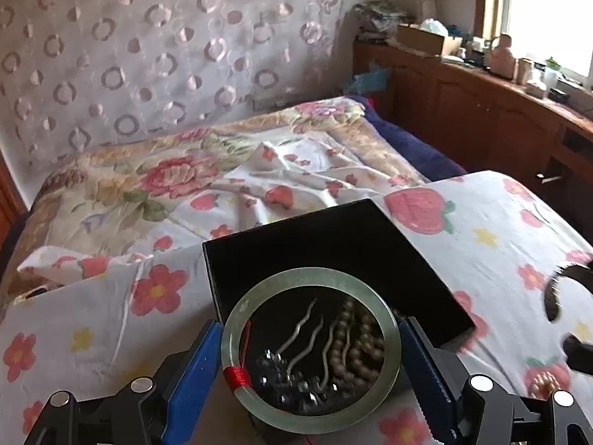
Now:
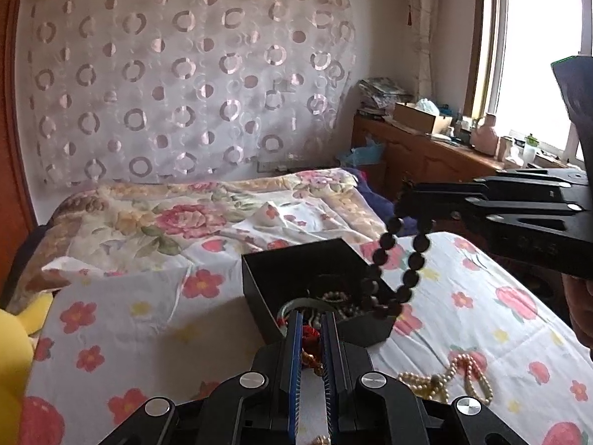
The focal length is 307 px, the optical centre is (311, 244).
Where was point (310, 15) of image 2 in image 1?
out of view
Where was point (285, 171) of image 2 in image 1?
[283, 106]
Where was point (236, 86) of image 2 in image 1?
[219, 24]
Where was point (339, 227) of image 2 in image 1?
[349, 164]
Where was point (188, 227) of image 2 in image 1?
[175, 185]
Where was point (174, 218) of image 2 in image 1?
[160, 176]
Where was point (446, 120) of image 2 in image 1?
[455, 41]
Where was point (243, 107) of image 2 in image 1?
[229, 45]
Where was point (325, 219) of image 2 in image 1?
[332, 155]
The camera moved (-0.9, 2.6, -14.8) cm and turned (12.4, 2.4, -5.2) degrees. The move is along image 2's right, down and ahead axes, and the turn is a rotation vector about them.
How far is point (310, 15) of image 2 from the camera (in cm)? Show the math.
In image 1: out of view, so can't triangulate
Depth by eye: about 168.5 cm
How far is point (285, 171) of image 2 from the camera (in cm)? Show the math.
In image 1: (283, 106)
Lens distortion: too large to triangulate
Depth by eye: about 222.3 cm
